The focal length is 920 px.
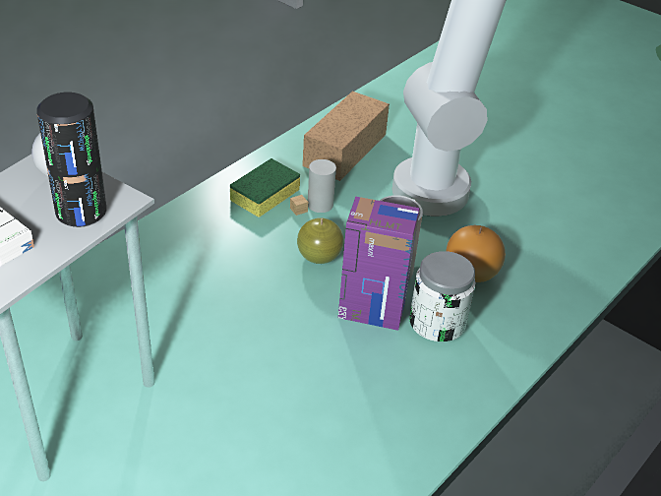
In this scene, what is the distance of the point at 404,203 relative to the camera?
1.310 meters

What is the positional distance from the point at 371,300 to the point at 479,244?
18.1 centimetres

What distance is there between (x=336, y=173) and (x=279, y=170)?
0.321ft

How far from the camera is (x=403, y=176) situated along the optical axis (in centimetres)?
147.1

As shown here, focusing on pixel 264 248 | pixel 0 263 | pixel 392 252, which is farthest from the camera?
pixel 264 248

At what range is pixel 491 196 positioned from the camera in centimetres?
150.3

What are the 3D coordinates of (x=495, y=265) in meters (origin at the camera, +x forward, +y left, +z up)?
(1.304, -0.232, -0.024)

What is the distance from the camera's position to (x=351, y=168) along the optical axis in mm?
1535

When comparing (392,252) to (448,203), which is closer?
(392,252)

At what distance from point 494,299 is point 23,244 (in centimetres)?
68.9

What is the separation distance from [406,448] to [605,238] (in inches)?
20.80

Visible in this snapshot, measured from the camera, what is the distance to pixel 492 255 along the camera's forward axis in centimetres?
129.7

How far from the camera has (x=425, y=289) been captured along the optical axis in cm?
120.4

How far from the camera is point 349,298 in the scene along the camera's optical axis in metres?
1.246

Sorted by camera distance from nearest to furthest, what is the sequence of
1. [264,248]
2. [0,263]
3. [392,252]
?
[0,263] < [392,252] < [264,248]

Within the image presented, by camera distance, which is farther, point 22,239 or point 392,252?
point 392,252

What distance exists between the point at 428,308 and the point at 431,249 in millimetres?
199

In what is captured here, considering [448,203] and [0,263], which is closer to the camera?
[0,263]

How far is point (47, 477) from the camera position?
1051 mm

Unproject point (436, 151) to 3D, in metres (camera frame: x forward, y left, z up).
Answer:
(1.401, -0.160, 0.147)

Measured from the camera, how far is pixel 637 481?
77.1cm

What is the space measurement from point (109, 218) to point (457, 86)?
1.948 feet

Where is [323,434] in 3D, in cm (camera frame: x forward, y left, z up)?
(112.6, 0.9, -22.8)
